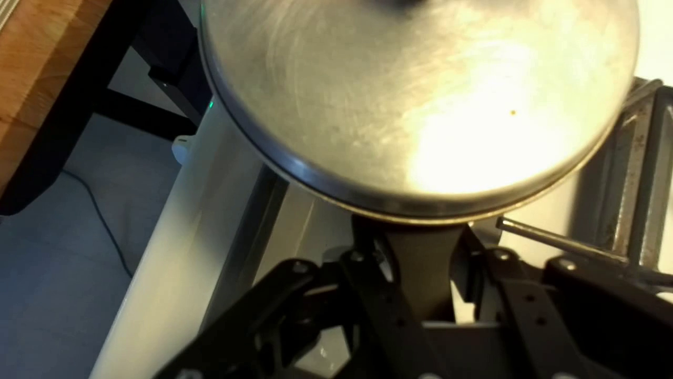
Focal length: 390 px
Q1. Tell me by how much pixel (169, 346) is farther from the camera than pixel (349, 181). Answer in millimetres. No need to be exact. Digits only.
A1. 109

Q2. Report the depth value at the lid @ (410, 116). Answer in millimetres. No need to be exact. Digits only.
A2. 116

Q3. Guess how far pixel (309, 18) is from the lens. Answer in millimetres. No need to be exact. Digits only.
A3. 119

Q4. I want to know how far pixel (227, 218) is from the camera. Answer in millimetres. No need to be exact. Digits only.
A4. 240

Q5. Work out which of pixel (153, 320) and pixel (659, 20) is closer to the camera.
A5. pixel (153, 320)

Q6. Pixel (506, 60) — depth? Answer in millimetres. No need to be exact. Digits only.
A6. 119

